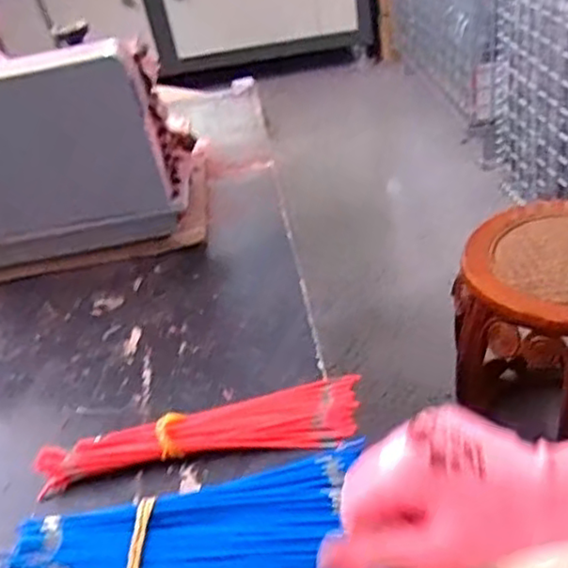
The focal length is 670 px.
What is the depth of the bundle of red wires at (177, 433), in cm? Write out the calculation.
Opposite edges: (39, 474), (358, 406)
True size ≈ 25.5 cm
Size in the image = √((358 - 39)² + (474 - 406)²) = 326 px
Distance = focal length × true size / size in the image = 670 × 25.5 / 326 = 52.4 cm
